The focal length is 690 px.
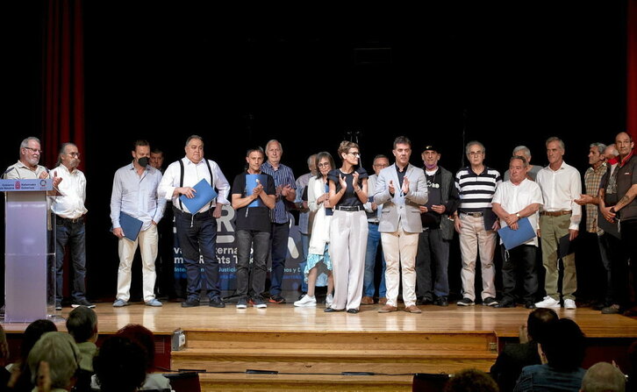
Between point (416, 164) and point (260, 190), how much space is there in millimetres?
2919

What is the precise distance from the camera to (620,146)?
638 centimetres

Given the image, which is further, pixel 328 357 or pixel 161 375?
pixel 328 357

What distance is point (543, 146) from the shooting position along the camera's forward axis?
851 centimetres

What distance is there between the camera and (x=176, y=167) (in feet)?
22.7

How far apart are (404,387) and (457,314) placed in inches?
64.3

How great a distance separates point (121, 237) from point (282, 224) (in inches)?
65.2

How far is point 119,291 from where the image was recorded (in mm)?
7172

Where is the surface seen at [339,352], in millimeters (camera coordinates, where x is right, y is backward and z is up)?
(156, -5238, -1186)

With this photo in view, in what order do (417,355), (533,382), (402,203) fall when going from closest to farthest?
1. (533,382)
2. (417,355)
3. (402,203)

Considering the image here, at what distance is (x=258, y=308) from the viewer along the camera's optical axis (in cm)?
677

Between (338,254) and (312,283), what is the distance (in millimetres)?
703

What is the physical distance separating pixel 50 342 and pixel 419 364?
315 cm

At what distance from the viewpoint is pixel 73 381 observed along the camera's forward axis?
297cm

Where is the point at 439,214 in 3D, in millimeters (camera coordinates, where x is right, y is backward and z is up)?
(1230, -7074, -188)

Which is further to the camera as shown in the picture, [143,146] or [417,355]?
[143,146]

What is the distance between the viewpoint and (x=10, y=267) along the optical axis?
223 inches

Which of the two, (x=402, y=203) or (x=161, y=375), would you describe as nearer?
(x=161, y=375)

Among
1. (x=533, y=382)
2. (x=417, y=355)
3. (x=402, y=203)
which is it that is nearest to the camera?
(x=533, y=382)

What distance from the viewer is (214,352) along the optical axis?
5.29 metres

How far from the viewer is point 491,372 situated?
3.60 m

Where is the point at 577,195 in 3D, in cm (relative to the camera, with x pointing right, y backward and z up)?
(254, -679, 1)

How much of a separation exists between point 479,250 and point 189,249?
295 cm
